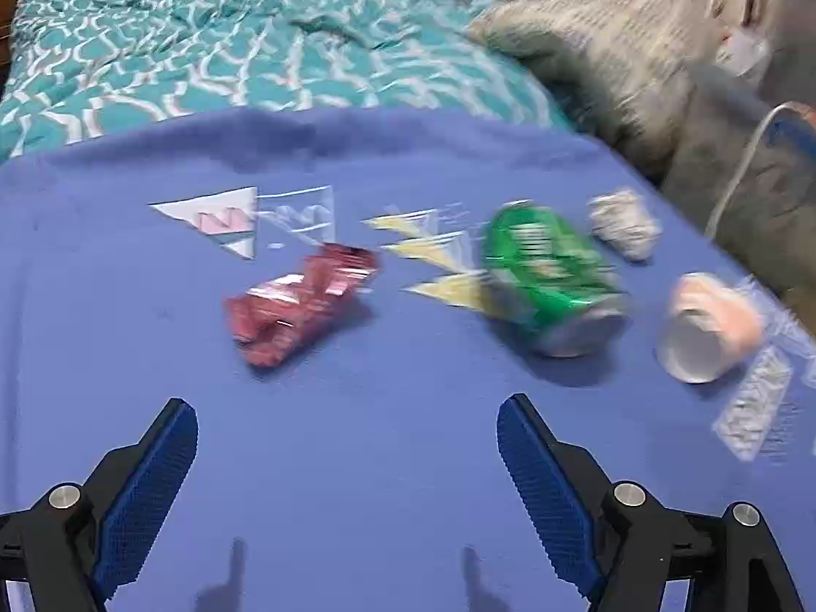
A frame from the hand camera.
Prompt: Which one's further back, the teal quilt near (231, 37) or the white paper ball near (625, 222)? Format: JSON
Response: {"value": "teal quilt"}

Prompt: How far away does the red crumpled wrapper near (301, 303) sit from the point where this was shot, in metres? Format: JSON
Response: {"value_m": 0.237}

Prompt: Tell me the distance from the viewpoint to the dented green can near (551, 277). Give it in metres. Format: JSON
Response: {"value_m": 0.232}

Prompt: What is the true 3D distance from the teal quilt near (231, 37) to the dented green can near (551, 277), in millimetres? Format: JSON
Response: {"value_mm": 840}

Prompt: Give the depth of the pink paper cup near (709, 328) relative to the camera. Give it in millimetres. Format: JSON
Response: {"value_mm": 219}

